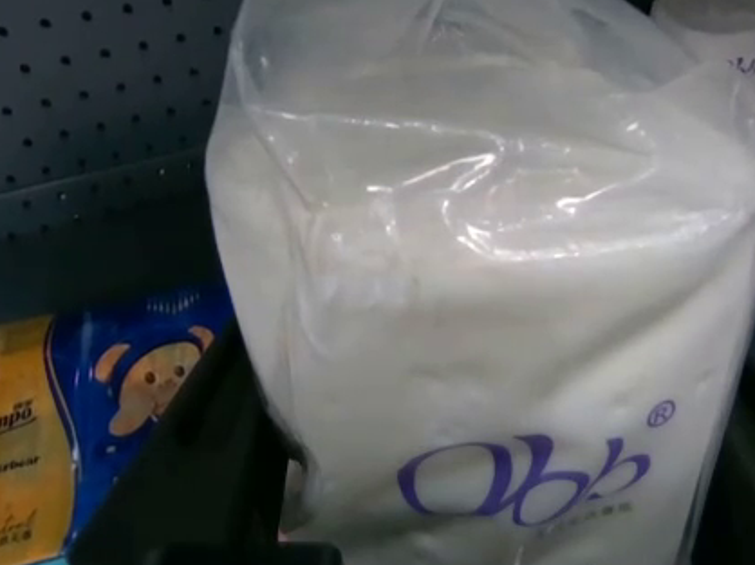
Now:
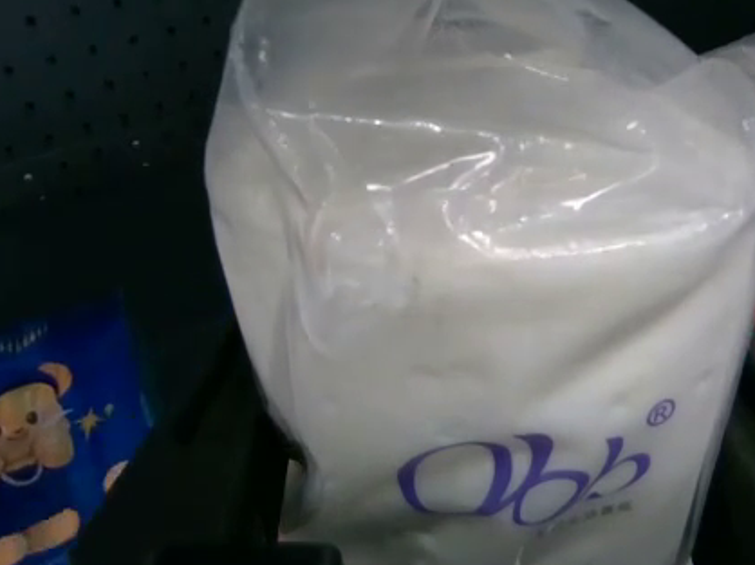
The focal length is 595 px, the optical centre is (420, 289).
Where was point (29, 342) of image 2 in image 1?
[183, 306]
